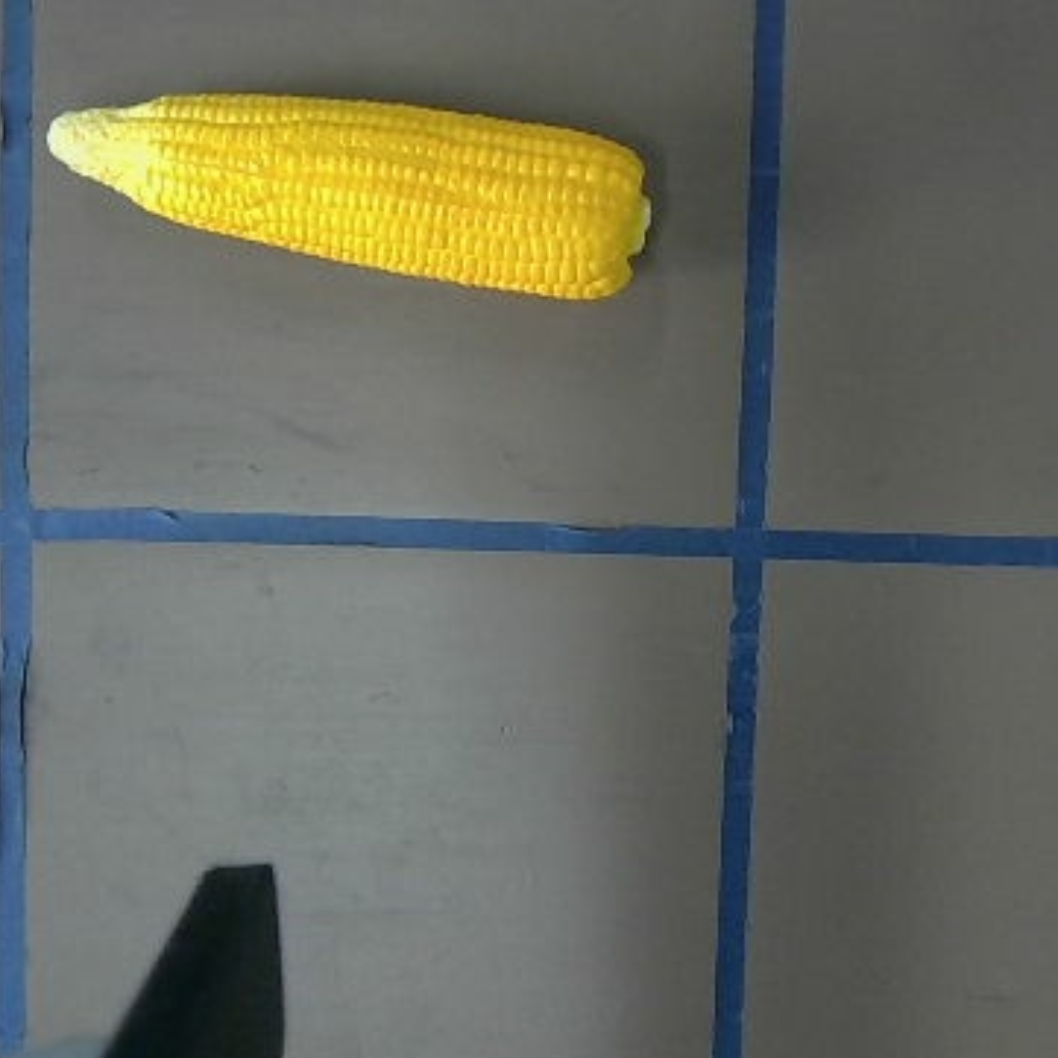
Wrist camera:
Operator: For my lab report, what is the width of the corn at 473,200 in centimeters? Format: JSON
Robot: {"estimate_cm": 4.8}
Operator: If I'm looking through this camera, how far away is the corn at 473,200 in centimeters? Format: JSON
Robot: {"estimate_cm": 39.2}
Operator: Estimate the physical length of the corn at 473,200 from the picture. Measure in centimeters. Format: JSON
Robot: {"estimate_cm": 18.3}
